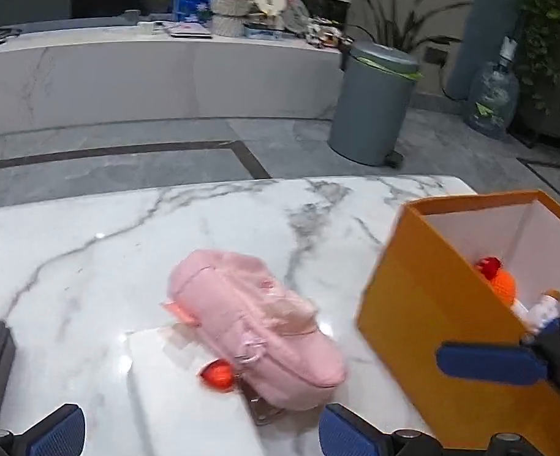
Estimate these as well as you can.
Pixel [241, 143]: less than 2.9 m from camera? Yes.
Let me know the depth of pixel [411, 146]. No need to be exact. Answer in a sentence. Its depth is about 1.8 m.
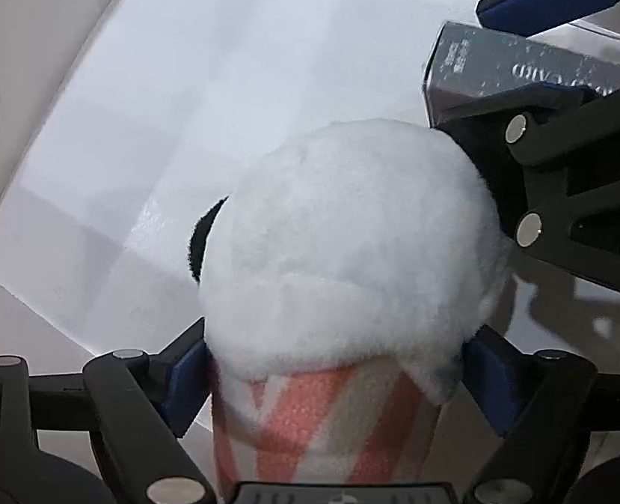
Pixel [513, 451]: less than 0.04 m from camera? No.
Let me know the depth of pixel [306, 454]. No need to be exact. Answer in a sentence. Its depth is about 0.1 m.
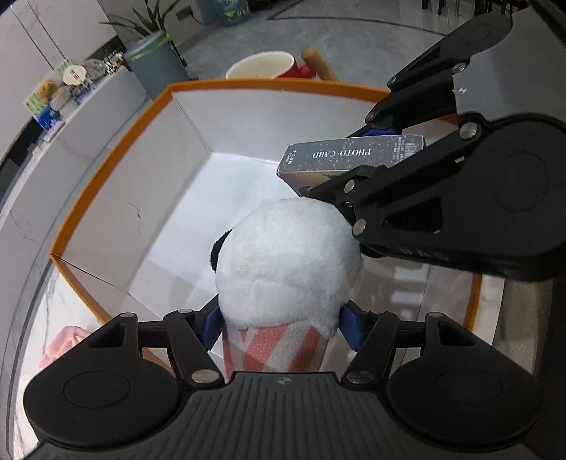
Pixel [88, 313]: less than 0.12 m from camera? No.
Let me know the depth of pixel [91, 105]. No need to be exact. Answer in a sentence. Its depth is about 1.0 m.
